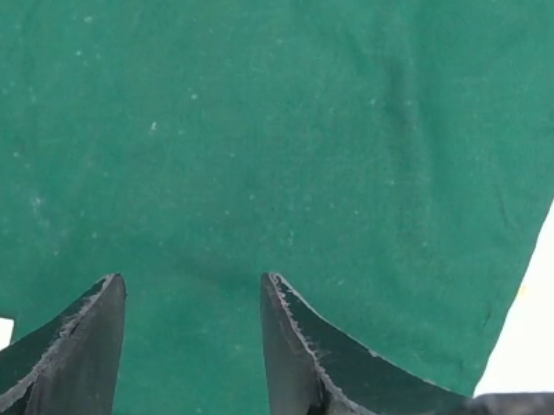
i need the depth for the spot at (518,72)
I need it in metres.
approximately 0.301m
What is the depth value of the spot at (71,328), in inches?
approximately 3.9in
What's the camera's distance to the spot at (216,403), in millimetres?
approximately 265mm
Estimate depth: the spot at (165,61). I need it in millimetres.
approximately 252mm
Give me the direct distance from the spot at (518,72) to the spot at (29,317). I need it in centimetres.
approximately 28.0cm
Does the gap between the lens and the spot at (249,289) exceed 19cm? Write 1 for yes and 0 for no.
1
